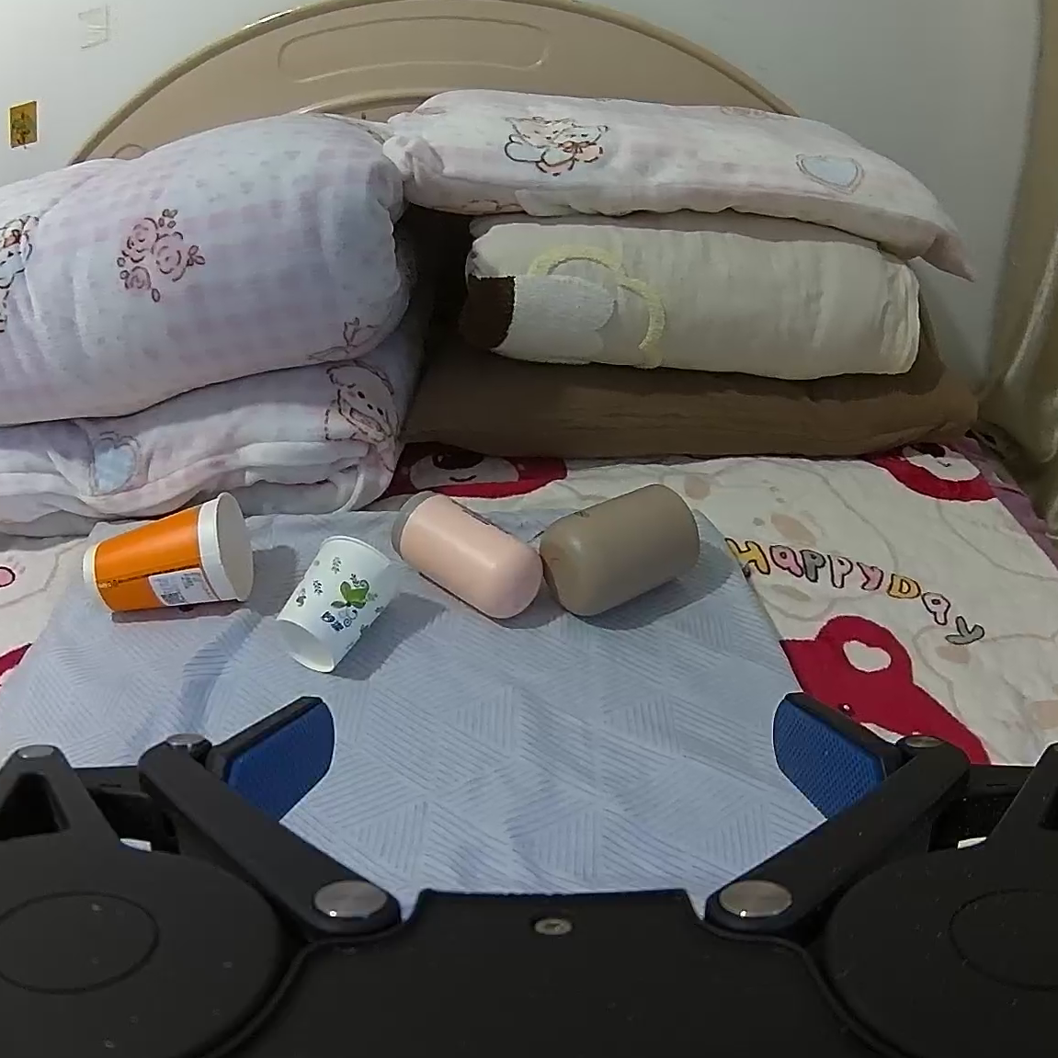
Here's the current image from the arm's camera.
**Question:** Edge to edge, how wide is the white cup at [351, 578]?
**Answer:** 5.7 centimeters.

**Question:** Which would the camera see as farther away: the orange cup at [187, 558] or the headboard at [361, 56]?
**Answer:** The headboard.

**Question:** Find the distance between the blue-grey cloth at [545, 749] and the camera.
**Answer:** 41.4 centimeters.

